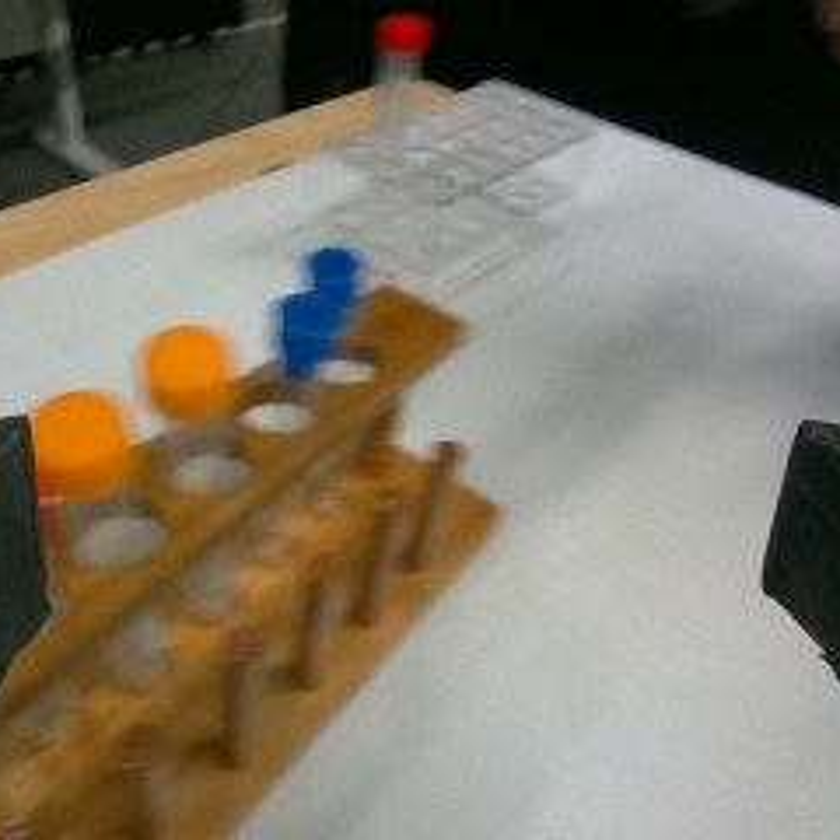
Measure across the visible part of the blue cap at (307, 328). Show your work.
Physical size: about 2.1 cm
Endpoints: (302, 380), (311, 297)
Apparent size = sqrt((311 - 302)^2 + (380 - 297)^2) = 83 px
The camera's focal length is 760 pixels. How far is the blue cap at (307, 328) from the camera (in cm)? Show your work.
Distance = focal length * physical size / apparent size = 760 * 2.1 / 83 = 19.2 cm
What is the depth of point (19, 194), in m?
1.694
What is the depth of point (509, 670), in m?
0.258
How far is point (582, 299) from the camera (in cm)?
43.1
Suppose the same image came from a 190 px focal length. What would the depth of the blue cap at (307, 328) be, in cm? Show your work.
Distance = focal length * physical size / apparent size = 190 * 2.1 / 83 = 4.8 cm
